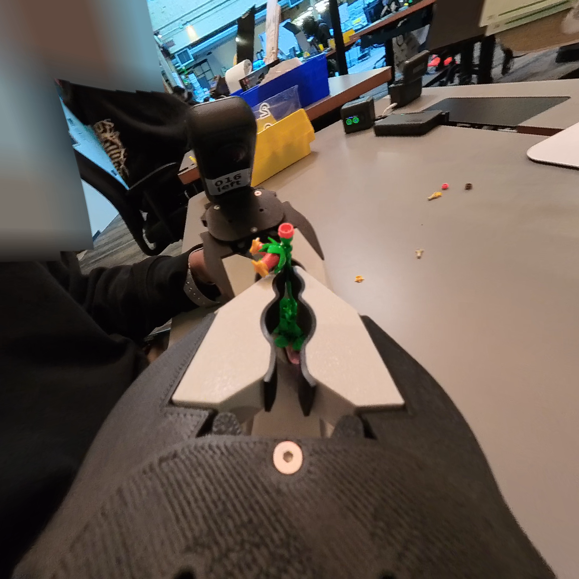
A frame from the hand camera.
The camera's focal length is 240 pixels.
* **the spot at pixel (551, 529) distance from lens:** 11.6 cm
* **the spot at pixel (169, 403) or the spot at pixel (434, 266) nearer camera:** The spot at pixel (169, 403)
* **closest between the spot at pixel (537, 337) and the spot at pixel (371, 447):** The spot at pixel (371, 447)
* **nearer of the desk at (470, 282) and the spot at pixel (166, 221):** The desk at (470, 282)
* **depth reading for the spot at pixel (334, 570):** 3.7 cm
